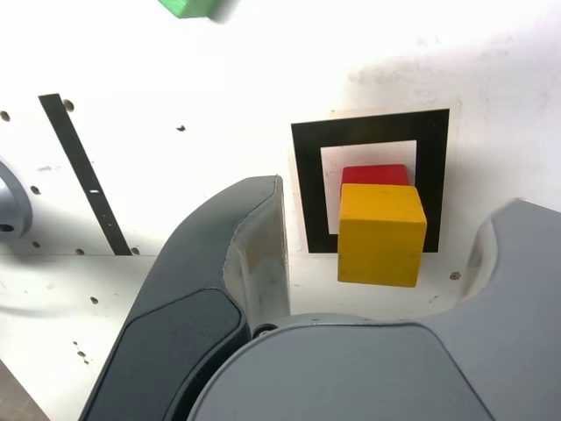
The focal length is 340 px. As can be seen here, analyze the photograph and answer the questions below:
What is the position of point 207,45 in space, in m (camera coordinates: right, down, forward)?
(-0.044, -0.104, 0.214)

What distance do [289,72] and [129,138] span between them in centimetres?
13.3

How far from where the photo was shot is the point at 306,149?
0.235 metres

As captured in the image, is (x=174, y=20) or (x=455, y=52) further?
(x=174, y=20)

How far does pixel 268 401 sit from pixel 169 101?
22.6 cm

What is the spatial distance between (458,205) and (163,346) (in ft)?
0.733

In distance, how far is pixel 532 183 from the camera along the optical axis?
215 millimetres

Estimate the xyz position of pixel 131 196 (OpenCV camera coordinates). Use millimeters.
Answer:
(-124, -12, 288)

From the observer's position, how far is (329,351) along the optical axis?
57mm

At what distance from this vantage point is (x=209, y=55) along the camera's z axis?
0.217 metres

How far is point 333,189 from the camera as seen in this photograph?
0.806 ft

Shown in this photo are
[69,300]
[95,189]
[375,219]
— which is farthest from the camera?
[69,300]

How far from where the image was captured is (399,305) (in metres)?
0.287

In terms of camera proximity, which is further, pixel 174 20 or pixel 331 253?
pixel 331 253

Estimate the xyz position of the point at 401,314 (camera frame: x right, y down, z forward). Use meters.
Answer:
(0.105, 0.088, 0.291)

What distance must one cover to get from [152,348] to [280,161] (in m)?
0.190

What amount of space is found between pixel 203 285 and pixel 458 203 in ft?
0.689

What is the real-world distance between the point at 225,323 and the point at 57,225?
325mm

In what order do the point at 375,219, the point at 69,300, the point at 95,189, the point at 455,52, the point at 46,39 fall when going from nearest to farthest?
the point at 375,219, the point at 455,52, the point at 46,39, the point at 95,189, the point at 69,300

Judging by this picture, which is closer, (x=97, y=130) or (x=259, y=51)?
(x=259, y=51)

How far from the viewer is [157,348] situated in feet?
0.212

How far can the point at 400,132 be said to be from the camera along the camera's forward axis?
216mm

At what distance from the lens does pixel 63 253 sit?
343mm
